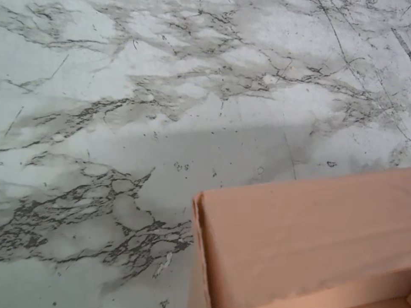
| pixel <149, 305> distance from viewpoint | 15.0 centimetres |
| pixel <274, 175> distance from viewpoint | 20.8 centimetres |
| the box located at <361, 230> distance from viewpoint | 8.4 centimetres |
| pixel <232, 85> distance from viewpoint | 23.5 centimetres |
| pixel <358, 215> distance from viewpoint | 8.9 centimetres |
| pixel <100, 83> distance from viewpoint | 20.3 centimetres |
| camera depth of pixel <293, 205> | 9.1 centimetres |
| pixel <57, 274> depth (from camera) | 14.6 centimetres |
